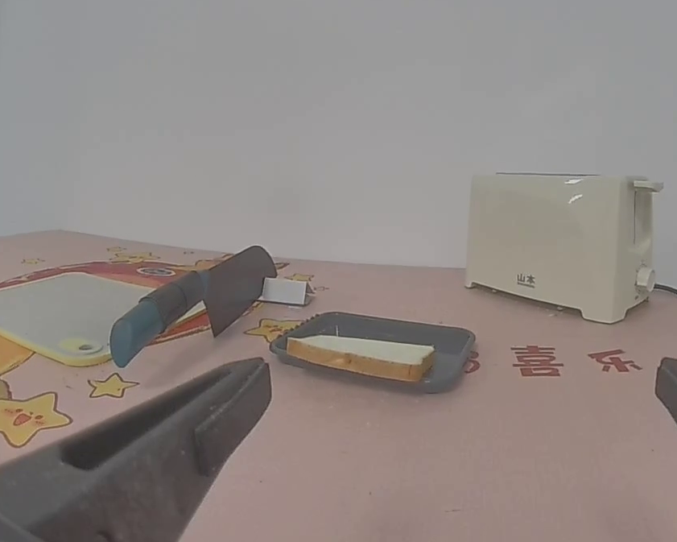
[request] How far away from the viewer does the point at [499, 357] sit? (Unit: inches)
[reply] The point at [499, 357] sits about 13.8 inches away.
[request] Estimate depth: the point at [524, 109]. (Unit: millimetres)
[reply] 585 millimetres, roughly.
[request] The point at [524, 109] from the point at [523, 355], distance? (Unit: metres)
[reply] I get 0.428 metres.
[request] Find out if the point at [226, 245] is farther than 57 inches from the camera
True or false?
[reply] false
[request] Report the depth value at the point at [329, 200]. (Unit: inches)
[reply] That's 28.2 inches.
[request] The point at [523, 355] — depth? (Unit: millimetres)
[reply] Around 351 millimetres.
